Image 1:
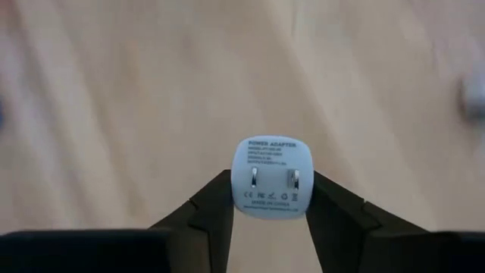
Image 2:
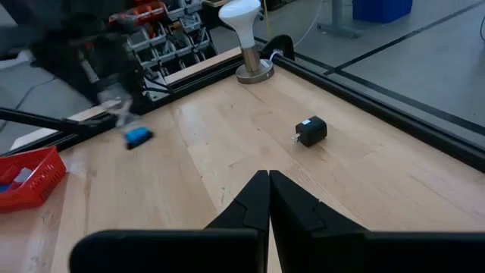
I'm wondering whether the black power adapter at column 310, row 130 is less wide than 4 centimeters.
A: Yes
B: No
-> B
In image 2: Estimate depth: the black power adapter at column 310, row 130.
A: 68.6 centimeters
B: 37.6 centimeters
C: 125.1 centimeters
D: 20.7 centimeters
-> B
